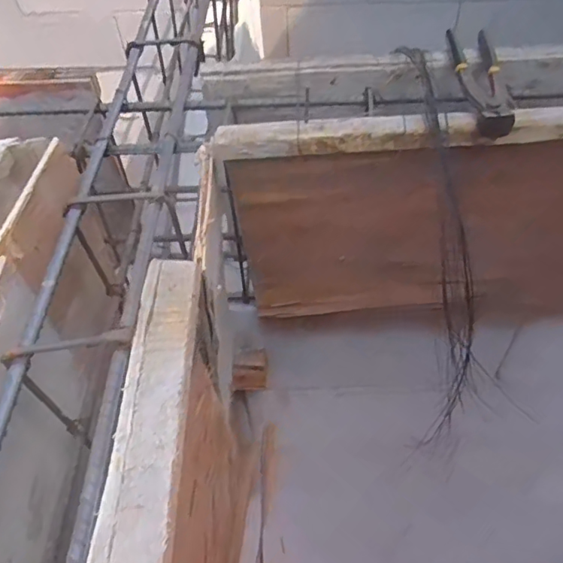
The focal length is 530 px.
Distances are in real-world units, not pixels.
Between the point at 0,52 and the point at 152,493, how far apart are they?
7.666 feet

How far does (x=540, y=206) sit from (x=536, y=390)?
0.471 m

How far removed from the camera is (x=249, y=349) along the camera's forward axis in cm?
76.6

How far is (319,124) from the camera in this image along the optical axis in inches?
19.32

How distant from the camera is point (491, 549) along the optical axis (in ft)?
5.598

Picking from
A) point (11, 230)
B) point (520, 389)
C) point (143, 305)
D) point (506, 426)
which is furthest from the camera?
point (506, 426)

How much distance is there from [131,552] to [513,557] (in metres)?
1.939

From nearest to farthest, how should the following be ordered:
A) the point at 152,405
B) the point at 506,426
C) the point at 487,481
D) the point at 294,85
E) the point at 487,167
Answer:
the point at 152,405, the point at 487,167, the point at 294,85, the point at 506,426, the point at 487,481

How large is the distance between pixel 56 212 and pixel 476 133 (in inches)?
14.78

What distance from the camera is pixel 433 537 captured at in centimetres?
172.8

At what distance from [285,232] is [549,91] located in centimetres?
32.7

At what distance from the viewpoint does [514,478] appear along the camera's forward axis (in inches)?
48.66

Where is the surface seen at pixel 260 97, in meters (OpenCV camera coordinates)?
(-0.023, -0.203, 0.587)

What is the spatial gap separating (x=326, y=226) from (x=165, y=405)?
340mm

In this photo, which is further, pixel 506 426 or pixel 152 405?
pixel 506 426

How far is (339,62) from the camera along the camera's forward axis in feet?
1.919

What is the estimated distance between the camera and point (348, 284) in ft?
2.099

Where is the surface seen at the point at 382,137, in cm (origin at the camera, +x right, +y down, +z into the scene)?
(9.2, -13.0, 47.6)

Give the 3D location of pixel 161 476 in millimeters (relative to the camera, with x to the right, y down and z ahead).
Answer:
(-64, 103, 281)

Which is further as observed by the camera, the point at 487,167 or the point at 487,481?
the point at 487,481

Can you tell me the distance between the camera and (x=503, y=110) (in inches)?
17.69

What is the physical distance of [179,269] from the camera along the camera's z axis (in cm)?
37.9

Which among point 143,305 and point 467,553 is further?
point 467,553
